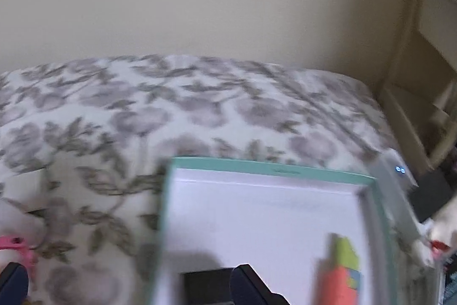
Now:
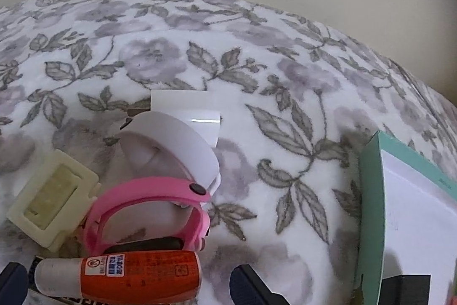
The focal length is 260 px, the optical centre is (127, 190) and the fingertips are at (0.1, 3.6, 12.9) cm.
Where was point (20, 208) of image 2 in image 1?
out of view
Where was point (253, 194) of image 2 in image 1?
[74, 232]
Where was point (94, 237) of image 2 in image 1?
out of view
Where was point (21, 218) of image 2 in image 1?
out of view
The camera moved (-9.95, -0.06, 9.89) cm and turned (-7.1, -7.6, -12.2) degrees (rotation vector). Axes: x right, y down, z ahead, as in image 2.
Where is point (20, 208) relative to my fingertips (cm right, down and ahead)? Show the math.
Match in image 1: out of view, so can't triangulate
Estimated depth ≈ 13.6 cm
Right of the camera ≈ -5.9 cm
Down from the camera ≈ 1.0 cm
From the fingertips = (right, down, depth) - fingertips = (-5.9, 1.0, 13.6) - (0.1, 3.6, 12.9) = (-6.0, -2.6, 0.7) cm
Would the fingertips close on that exact spot? no
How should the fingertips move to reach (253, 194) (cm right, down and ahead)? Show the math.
Match in image 1: (74, 232)
Lens distortion: too large to triangulate
Estimated depth ≈ 14.7 cm
Right of the camera ≈ 7.8 cm
Down from the camera ≈ 0.2 cm
From the fingertips = (right, down, depth) - fingertips = (7.8, 0.2, 14.7) - (0.1, 3.6, 12.9) = (7.7, -3.4, 1.8) cm
Would the fingertips close on that exact spot? no
